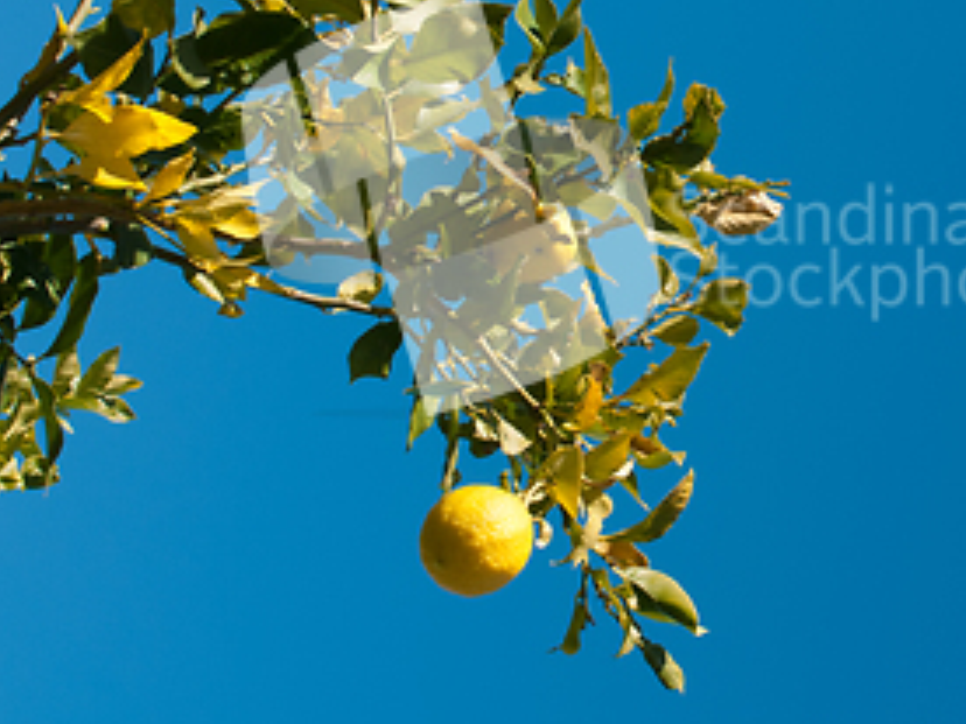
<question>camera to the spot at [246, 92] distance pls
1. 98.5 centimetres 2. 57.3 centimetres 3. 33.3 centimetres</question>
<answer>1. 98.5 centimetres</answer>
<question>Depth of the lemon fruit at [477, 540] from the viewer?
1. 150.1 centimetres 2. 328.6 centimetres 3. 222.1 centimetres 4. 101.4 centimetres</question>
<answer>4. 101.4 centimetres</answer>
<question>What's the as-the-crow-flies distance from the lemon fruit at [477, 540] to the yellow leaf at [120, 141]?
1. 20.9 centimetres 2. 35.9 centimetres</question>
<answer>2. 35.9 centimetres</answer>
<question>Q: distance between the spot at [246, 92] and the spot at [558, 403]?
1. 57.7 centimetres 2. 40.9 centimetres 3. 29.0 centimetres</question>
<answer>3. 29.0 centimetres</answer>
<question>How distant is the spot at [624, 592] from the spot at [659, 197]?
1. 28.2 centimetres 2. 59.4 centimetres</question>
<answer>1. 28.2 centimetres</answer>
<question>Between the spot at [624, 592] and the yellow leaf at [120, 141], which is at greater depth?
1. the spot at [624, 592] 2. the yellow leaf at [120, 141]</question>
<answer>1. the spot at [624, 592]</answer>
